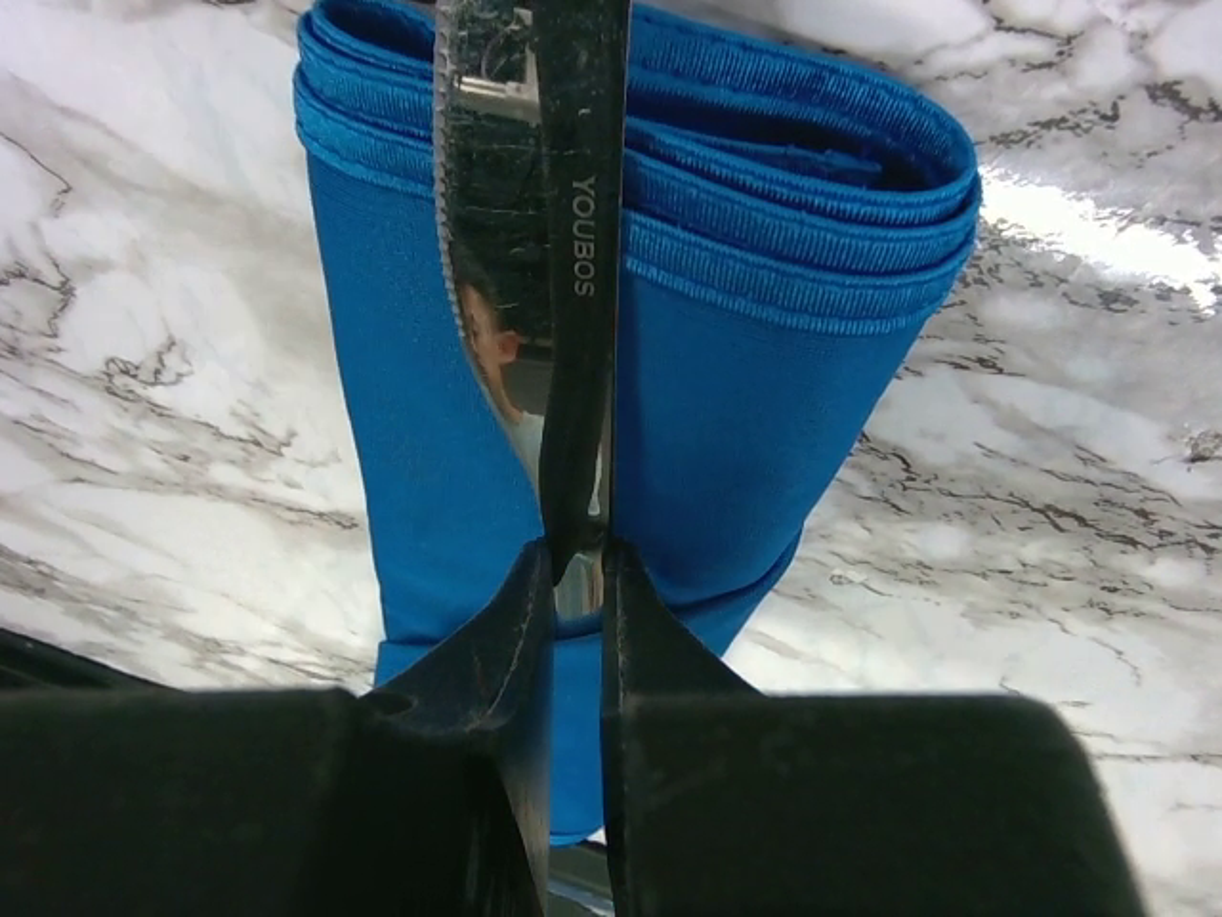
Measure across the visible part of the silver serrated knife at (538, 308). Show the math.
Actual size ≈ 2.2 cm
Endpoints: (454, 307), (616, 310)
Size in the image = √((616 - 454)² + (310 - 307)²) = 162 px
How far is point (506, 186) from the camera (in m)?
0.089
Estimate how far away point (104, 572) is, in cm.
25.9
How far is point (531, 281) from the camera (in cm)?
9.9
